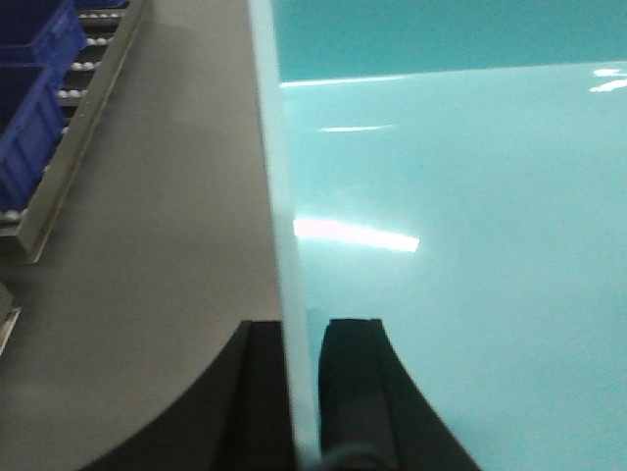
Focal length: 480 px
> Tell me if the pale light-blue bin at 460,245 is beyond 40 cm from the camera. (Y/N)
N
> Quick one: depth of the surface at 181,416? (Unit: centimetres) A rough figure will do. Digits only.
8
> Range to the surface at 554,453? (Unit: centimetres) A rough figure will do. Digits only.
15
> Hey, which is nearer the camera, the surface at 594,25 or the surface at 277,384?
surface at 277,384
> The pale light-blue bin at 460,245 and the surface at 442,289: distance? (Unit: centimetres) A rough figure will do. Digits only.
2
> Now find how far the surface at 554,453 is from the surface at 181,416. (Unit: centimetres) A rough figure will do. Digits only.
13
